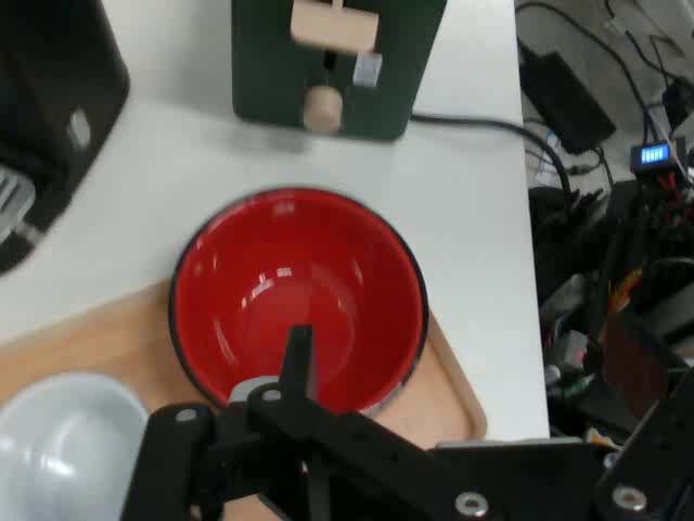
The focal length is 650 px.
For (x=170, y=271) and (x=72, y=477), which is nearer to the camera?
(x=72, y=477)

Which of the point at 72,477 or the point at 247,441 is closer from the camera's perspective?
the point at 247,441

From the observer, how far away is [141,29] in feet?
1.744

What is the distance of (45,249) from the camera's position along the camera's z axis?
44.8 cm

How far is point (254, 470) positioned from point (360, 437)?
2.8 cm

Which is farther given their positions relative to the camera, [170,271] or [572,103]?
[572,103]

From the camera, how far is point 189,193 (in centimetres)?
48.0

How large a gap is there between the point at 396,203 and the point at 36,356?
27.0 centimetres

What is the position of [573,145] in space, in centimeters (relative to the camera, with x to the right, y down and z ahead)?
(41.7, -21.0, 122.1)

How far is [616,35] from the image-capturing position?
1378 mm

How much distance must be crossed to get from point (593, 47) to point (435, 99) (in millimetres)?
970

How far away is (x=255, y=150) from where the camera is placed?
502 mm

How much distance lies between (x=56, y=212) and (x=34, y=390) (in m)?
0.129

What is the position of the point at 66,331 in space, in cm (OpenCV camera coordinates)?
(-18.2, 4.7, 42.9)

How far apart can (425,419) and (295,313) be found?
114mm

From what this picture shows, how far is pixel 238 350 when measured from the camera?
1.416ft

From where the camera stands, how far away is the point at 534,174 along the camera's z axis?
120.6 cm

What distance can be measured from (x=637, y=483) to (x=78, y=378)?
1.154ft

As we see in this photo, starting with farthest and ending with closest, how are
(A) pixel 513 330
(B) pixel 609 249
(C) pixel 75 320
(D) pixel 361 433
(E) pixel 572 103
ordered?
(E) pixel 572 103, (B) pixel 609 249, (A) pixel 513 330, (C) pixel 75 320, (D) pixel 361 433

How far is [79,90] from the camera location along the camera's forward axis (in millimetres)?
424

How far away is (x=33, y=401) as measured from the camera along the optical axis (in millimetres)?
378

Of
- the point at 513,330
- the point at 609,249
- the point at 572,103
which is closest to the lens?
the point at 513,330

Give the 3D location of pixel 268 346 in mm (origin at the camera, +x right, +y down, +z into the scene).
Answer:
(-53, 58, 437)
